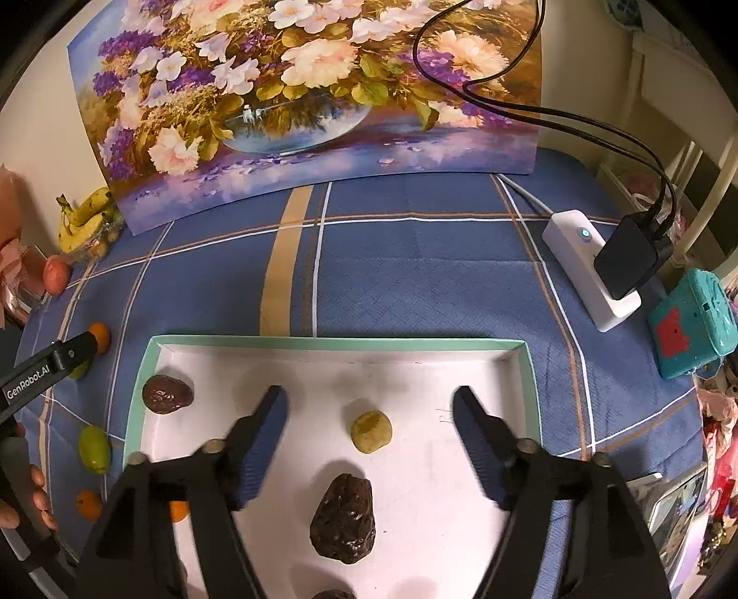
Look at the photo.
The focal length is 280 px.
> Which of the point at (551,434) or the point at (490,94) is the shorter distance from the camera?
the point at (551,434)
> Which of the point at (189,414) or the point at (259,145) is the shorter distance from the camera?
the point at (189,414)
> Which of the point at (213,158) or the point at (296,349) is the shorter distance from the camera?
the point at (296,349)
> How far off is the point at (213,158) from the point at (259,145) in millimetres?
About 63 mm apart.
